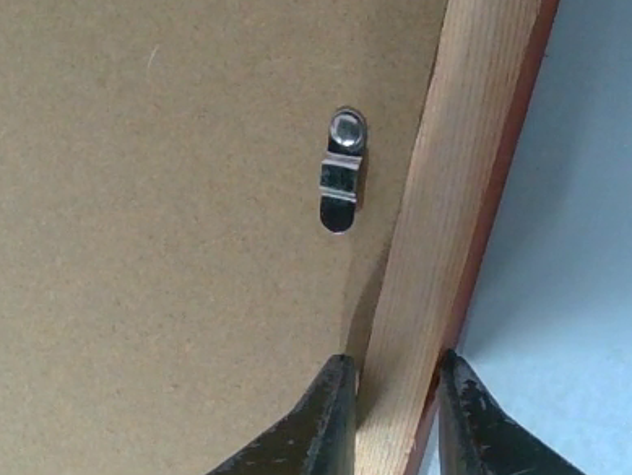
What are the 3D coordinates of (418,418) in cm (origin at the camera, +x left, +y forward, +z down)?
(-1.6, 10.4, 2.8)

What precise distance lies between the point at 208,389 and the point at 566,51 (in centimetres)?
11.7

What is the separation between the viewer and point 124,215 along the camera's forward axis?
17.2cm

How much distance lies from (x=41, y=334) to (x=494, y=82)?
0.466 feet

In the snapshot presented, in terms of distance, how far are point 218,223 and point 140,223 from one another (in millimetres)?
21

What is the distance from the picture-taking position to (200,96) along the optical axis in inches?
6.03

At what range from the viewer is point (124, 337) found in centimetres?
18.6

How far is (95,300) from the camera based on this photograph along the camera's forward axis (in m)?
0.18

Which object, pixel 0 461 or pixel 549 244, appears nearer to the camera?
pixel 549 244

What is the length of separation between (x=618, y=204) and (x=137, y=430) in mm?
140

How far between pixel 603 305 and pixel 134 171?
0.11 m

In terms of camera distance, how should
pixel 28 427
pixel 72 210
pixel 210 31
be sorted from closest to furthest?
pixel 210 31 → pixel 72 210 → pixel 28 427

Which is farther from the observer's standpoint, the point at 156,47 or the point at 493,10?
the point at 156,47

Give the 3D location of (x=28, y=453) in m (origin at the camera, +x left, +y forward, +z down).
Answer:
(0.087, 0.219, 0.066)

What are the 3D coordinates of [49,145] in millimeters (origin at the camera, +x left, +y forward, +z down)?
(62, 175, -21)

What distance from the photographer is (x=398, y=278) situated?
135 mm

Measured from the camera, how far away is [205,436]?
0.613 feet

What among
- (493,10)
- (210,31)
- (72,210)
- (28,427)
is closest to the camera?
(493,10)

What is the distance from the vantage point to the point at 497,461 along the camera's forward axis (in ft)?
0.28

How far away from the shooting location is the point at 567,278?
0.13 meters

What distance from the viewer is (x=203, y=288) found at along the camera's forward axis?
0.17 metres

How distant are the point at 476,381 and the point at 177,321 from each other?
3.21 inches

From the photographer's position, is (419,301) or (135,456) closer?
(419,301)
